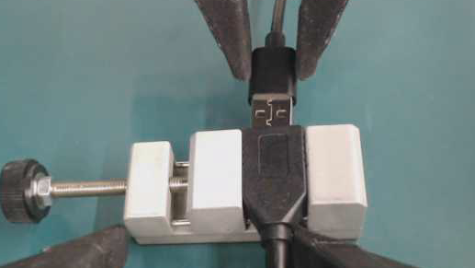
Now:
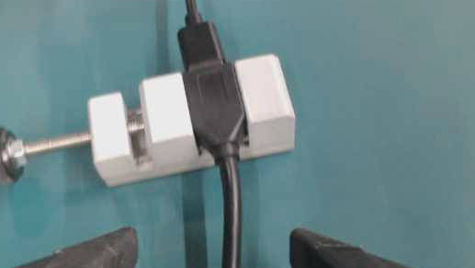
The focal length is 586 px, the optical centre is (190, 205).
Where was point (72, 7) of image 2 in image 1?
[200, 45]
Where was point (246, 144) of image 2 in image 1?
moved
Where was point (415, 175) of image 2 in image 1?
out of view
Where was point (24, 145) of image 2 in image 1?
moved
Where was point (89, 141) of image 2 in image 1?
moved
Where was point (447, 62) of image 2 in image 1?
out of view
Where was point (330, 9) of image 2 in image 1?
out of view
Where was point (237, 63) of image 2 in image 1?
moved
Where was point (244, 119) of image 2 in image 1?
moved
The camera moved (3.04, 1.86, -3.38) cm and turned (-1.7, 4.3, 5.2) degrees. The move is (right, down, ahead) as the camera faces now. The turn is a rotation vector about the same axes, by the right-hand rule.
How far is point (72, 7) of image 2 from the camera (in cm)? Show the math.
Match in image 1: (200, 45)
Lens distortion: small
With the camera's turn undone = (200, 45) rotated by (1.7, -4.3, -5.2) degrees = (140, 28)
Shift in x = 140 - 72 = 68 px
Pixels from centre = 140 - 190 = -50 px
Depth = (focal length · move right - pixels from centre · move ahead) / shift = (586 · 3.04 - (-50) · (-3.38)) / 68 = (1781.44 - 169) / 68 = 1612.44 / 68 = 23.7 cm
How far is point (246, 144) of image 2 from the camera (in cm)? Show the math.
Match in image 1: it moved, so can't triangulate
Estimated depth ≈ 17.5 cm
